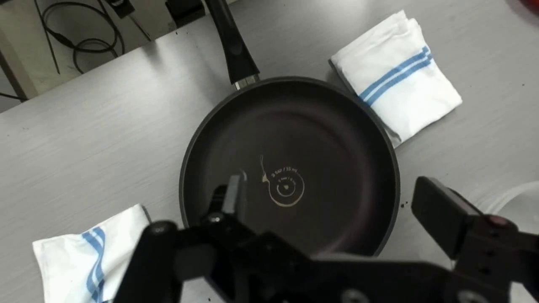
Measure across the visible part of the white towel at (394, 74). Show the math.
Physical size ≈ 17.2 cm
Edges: (366, 32), (428, 124)
Size in the image = √((428 − 366)² + (124 − 32)²) = 111 px
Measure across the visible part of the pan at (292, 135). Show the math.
Physical size ≈ 26.3 cm
Edges: (204, 118), (391, 146)
Size in the image = √((391 − 204)² + (146 − 118)²) = 189 px
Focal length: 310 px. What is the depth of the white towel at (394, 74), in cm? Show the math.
Depth = focal length × physical size / size in the image = 310 × 17.2 / 111 = 48.0 cm
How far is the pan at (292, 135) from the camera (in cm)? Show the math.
Depth = focal length × physical size / size in the image = 310 × 26.3 / 189 = 43.1 cm
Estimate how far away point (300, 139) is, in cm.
48.0
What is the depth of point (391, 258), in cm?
50.8
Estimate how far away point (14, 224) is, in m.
0.438
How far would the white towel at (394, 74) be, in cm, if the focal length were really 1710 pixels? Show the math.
Depth = focal length × physical size / size in the image = 1710 × 17.2 / 111 = 265.0 cm
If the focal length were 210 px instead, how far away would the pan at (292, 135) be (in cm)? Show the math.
Depth = focal length × physical size / size in the image = 210 × 26.3 / 189 = 29.2 cm
